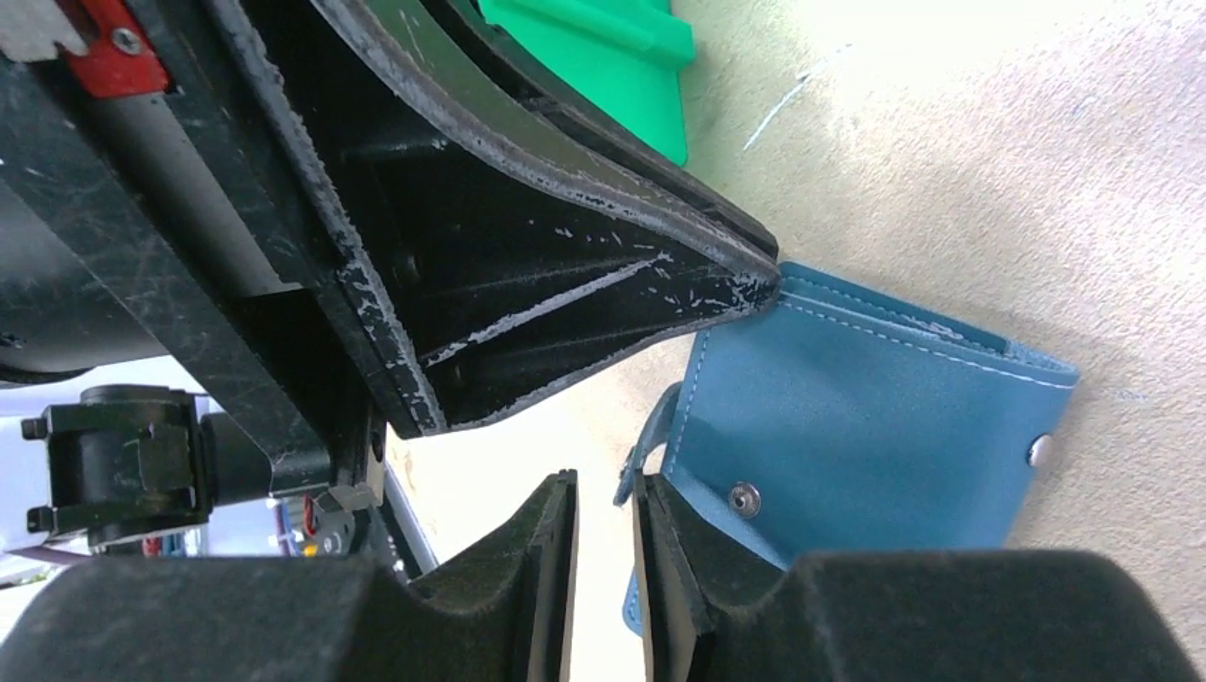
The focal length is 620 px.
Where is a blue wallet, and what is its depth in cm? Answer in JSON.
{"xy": [856, 422], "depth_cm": 13.5}
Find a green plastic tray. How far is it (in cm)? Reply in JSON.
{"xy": [613, 43], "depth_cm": 16.1}
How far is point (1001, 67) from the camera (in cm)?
12.7
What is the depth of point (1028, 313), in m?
0.125
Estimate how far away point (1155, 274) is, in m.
0.111
